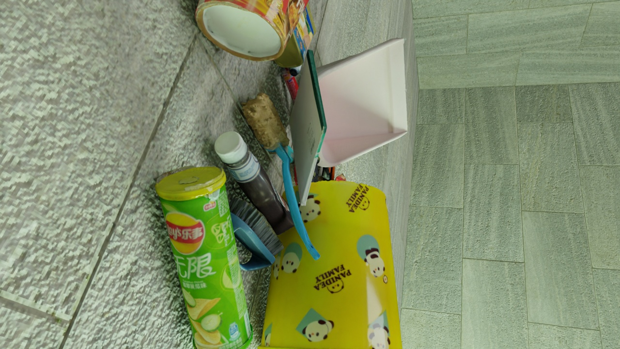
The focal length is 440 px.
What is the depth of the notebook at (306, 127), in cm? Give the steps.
Opposite edges: (308, 49), (301, 204)
True size across the view ≈ 24.1 cm
Apparent size = √((308 − 301)² + (204 − 49)²) = 155 px
Depth = focal length × true size / apparent size = 440 × 24.1 / 155 = 68.4 cm
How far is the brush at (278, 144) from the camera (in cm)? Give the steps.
Opposite edges: (249, 100), (319, 256)
True size across the view ≈ 24.2 cm
Apparent size = √((319 − 249)² + (256 − 100)²) = 171 px
Depth = focal length × true size / apparent size = 440 × 24.2 / 171 = 62.3 cm
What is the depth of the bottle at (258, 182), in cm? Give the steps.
Opposite edges: (221, 134), (287, 230)
True size across the view ≈ 15.9 cm
Apparent size = √((287 − 221)² + (230 − 134)²) = 116 px
Depth = focal length × true size / apparent size = 440 × 15.9 / 116 = 60.3 cm
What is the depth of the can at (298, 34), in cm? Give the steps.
Opposite edges: (309, 4), (275, 63)
True size across the view ≈ 11.1 cm
Apparent size = √((309 − 275)² + (63 − 4)²) = 68 px
Depth = focal length × true size / apparent size = 440 × 11.1 / 68 = 71.8 cm
